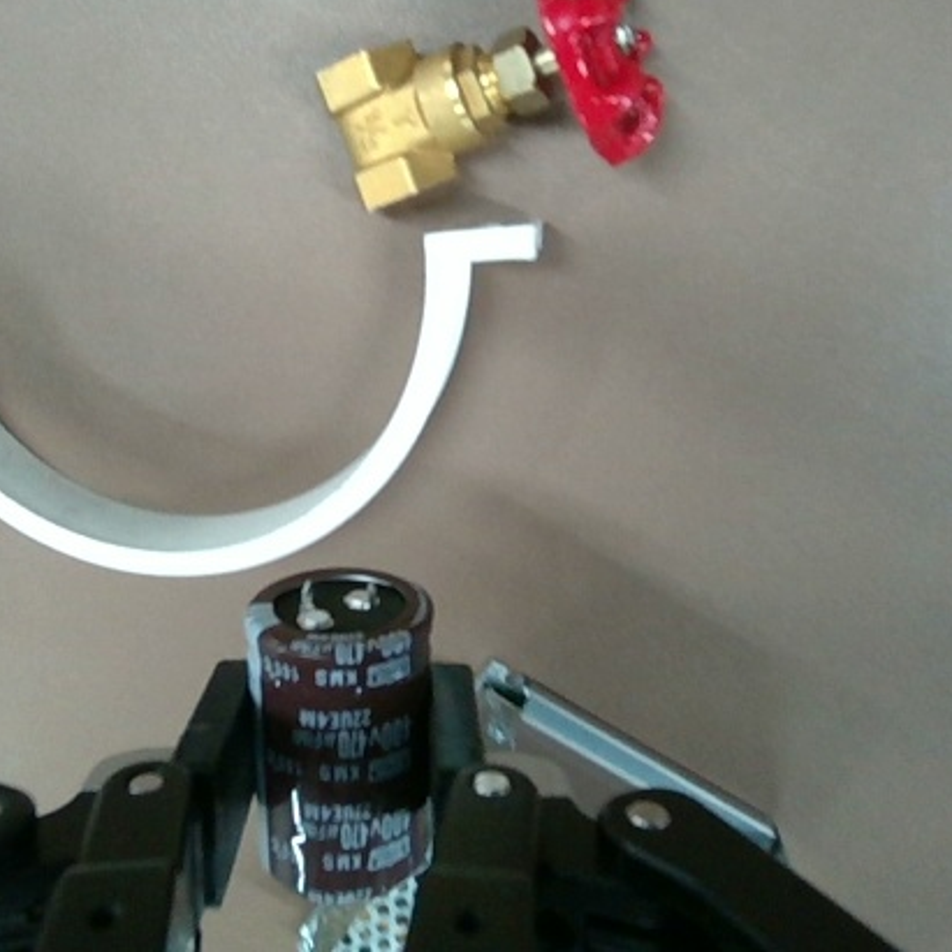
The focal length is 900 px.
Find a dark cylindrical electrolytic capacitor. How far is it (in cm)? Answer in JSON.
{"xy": [337, 726], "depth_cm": 13.5}
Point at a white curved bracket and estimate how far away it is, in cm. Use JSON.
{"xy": [154, 540], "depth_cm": 25.1}
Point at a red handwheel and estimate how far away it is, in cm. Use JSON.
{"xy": [587, 35], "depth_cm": 17.5}
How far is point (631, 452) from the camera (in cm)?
24.1
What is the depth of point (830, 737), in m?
0.26
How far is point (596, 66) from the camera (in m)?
0.18
